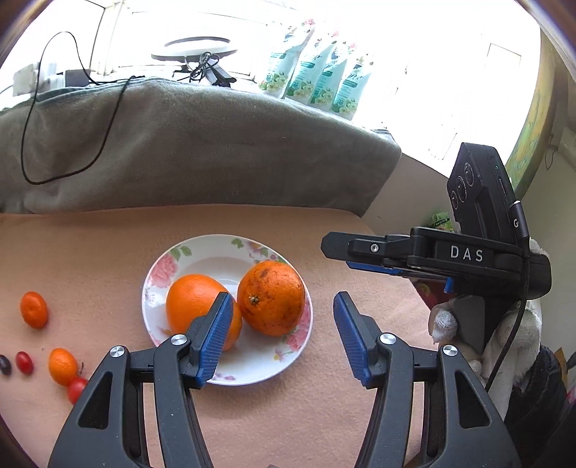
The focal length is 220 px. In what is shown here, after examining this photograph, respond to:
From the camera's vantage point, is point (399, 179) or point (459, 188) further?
point (399, 179)

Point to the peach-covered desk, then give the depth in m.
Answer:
(108,252), 0.223 m

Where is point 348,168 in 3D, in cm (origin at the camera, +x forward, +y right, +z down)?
(38.1, 11.9, -13.1)

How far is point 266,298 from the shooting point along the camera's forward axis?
0.192m

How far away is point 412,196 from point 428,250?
0.528m

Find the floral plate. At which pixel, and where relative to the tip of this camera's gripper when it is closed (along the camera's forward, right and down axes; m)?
(230, 374), offset (0.032, -0.046, 0.083)

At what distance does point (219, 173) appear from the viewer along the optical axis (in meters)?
0.296

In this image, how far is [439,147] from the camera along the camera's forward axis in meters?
1.450

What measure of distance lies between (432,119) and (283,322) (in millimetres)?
1890

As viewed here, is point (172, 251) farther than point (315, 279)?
No

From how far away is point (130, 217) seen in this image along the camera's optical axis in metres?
0.267

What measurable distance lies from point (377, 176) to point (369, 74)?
0.271 m

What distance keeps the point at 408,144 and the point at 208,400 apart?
1.853 meters

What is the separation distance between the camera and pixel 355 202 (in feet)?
1.500

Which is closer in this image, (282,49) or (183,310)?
(183,310)

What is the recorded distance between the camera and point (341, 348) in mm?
235

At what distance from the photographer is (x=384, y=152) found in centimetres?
37.7

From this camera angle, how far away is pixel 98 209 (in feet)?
0.801

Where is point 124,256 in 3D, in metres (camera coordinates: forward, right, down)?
(0.230, -0.205, 0.023)
